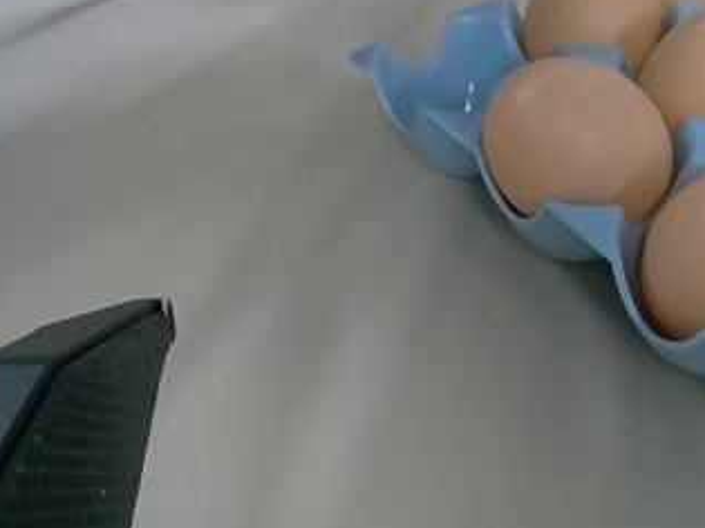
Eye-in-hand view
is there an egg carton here yes
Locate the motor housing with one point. not visible
